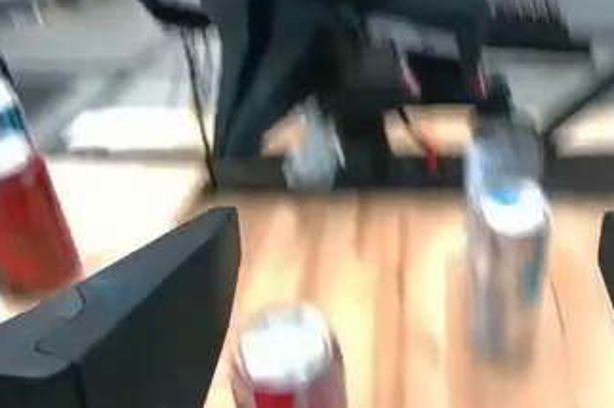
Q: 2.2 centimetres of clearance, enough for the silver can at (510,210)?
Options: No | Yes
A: No
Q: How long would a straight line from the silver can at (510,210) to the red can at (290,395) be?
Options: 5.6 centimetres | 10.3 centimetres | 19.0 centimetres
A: 19.0 centimetres
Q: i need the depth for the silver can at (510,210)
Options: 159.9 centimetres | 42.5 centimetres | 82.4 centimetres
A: 42.5 centimetres
